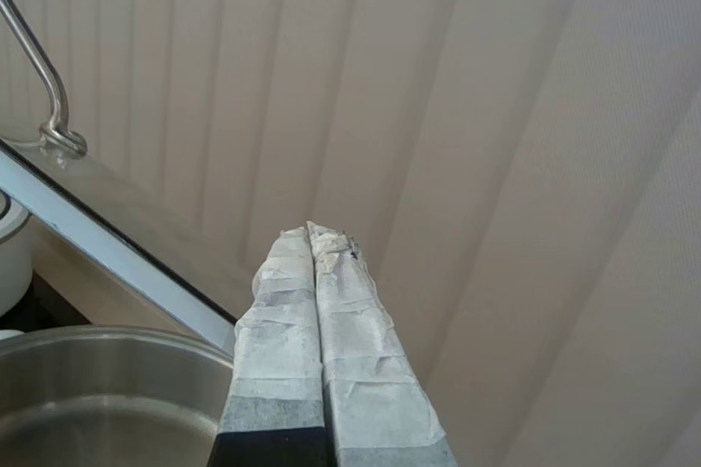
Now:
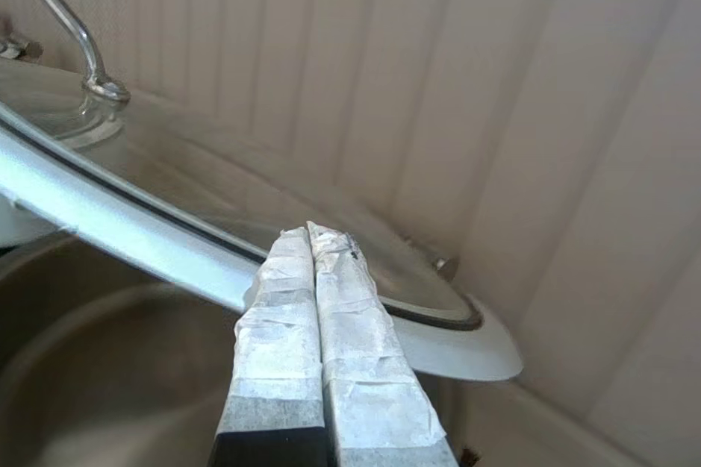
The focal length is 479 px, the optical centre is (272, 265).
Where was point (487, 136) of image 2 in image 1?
[367, 263]
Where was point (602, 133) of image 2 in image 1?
[461, 273]
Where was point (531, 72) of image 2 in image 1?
[399, 213]
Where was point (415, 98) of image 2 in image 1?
[304, 220]
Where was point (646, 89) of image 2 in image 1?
[491, 241]
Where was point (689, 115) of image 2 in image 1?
[525, 267]
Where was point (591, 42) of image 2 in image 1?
[445, 195]
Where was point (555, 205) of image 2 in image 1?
[428, 331]
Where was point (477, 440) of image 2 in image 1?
out of view
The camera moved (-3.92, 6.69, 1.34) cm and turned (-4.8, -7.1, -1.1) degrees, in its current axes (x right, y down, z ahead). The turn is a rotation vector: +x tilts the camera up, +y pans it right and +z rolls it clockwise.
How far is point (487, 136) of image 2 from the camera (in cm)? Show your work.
Same point in image 1: (367, 263)
Lens distortion: small
Without the rotation = (367, 263) rotated by (4.8, 7.1, 1.1) degrees = (432, 224)
Shift in y = 224 - 136 = 88 px
Pixels from centre = 224 - 265 = -41 px
Depth = (focal length · move down - pixels from centre · move ahead) / shift = (479 · 6.69 - (-41) · 1.34) / 88 = (3204.51 - (-54.94)) / 88 = 3259.45 / 88 = 37.0 cm
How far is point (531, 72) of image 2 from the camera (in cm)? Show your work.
Same point in image 1: (399, 213)
Lens distortion: small
Without the rotation = (399, 213) rotated by (4.8, 7.1, 1.1) degrees = (469, 172)
Shift in y = 172 - 72 = 100 px
Pixels from centre = 172 - 265 = -93 px
Depth = (focal length · move down - pixels from centre · move ahead) / shift = (479 · 6.69 - (-93) · 1.34) / 100 = (3204.51 - (-124.62)) / 100 = 3329.13 / 100 = 33.3 cm
